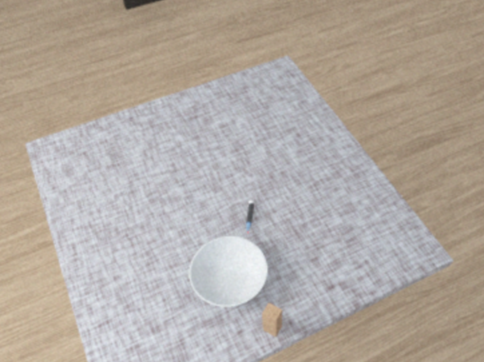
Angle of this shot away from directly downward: 38°
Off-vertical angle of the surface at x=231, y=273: 90°
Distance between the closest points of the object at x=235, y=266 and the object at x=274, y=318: 47 mm
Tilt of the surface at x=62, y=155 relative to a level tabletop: 0°
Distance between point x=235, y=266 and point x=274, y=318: 210 mm
